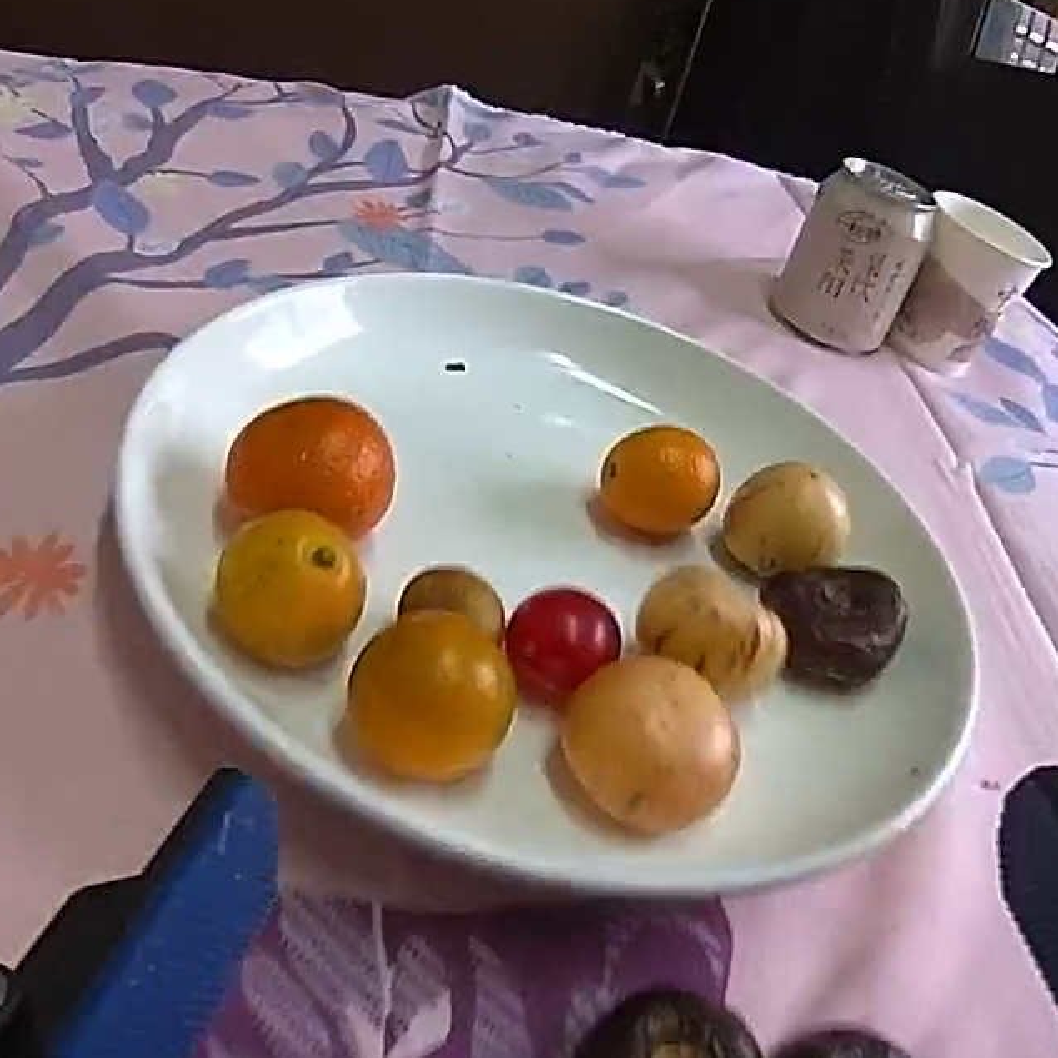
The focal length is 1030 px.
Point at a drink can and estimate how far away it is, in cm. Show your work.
Location: (850, 269)
Edges: (800, 230), (912, 282)
Size in the image = √((912 - 800)² + (282 - 230)²) = 123 px
Physical size ≈ 6.3 cm
Depth = focal length × physical size / size in the image = 1030 × 6.3 / 123 = 52.8 cm
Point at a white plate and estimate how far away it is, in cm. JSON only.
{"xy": [499, 389], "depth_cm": 37.2}
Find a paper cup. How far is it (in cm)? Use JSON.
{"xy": [980, 260], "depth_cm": 49.7}
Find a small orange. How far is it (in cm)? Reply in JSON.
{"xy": [322, 457], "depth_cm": 25.2}
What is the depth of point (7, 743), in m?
0.20
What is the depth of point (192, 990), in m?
0.09
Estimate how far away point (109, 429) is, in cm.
28.9
